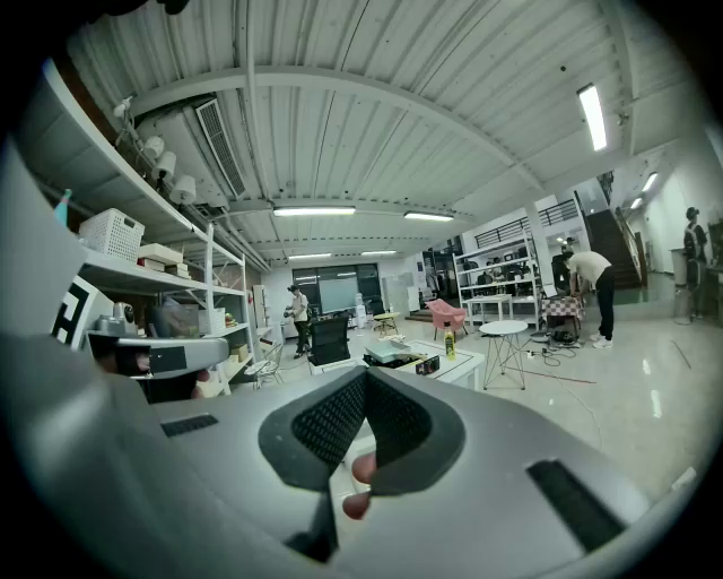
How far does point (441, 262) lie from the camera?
5.211 m

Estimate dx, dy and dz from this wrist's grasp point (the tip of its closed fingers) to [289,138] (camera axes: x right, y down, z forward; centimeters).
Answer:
(-82.2, -162.0, 129.9)

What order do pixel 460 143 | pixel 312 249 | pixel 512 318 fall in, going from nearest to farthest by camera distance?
pixel 460 143 → pixel 512 318 → pixel 312 249

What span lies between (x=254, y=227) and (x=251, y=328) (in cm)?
219.3

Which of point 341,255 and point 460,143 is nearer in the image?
point 460,143

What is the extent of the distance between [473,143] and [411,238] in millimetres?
3566

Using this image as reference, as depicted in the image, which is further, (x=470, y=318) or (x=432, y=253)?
(x=432, y=253)

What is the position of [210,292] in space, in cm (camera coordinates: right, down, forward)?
(-137.8, 7.1, 119.3)

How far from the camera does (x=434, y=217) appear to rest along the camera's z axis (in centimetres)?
311.5

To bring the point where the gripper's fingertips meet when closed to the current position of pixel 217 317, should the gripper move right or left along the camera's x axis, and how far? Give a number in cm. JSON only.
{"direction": "left", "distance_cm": 143.7}

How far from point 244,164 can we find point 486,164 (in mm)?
3387

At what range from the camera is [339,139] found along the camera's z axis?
1555mm

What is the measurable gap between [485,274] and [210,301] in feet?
16.236

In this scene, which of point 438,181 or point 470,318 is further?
point 470,318

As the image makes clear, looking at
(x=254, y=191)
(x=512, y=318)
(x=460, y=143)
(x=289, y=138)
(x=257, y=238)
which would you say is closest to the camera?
(x=289, y=138)

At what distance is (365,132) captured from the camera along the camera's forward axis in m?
1.504

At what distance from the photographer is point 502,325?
1530mm

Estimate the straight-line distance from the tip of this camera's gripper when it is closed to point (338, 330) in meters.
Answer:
2.099

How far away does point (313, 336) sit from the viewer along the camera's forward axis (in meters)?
1.913

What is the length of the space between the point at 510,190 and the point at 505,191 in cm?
10.3

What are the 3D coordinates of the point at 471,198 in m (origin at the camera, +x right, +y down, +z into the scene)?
(2.194, -1.798, 3.020)

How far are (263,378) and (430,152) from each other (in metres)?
4.264

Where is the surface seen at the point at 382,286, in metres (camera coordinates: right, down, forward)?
(0.499, 0.076, 5.416)

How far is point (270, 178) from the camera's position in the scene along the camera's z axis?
1929 mm

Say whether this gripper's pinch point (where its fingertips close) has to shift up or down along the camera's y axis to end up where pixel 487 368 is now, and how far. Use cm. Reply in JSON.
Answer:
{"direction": "down", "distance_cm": 105.6}

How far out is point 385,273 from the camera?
5432 mm

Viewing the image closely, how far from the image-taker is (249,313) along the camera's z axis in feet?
7.542
